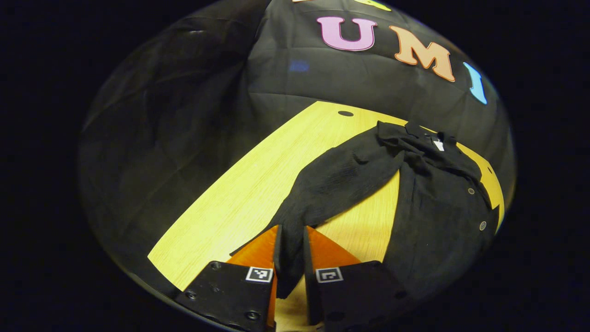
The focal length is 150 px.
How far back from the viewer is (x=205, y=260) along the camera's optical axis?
94 millimetres

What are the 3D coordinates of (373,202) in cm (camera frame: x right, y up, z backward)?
(9.4, -4.7, -15.4)

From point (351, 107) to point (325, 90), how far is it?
20.7 centimetres

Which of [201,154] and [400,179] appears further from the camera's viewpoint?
[201,154]

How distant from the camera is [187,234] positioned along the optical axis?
114 mm

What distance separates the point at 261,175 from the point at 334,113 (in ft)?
1.083

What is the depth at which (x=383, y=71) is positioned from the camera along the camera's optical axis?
0.411 meters

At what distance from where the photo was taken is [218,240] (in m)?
0.115

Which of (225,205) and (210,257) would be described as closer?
(210,257)

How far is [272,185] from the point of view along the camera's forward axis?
0.582ft

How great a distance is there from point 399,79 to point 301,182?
0.680 m

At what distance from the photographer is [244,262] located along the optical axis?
2.71 inches

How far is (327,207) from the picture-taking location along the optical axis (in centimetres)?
14.8

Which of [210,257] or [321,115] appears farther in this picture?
[321,115]

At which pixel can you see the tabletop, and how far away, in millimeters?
[239, 193], 166 millimeters

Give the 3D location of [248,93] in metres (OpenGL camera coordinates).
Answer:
(-0.262, 0.470, -0.686)

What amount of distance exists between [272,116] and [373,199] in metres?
0.750

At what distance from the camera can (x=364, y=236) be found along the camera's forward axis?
12.0 cm
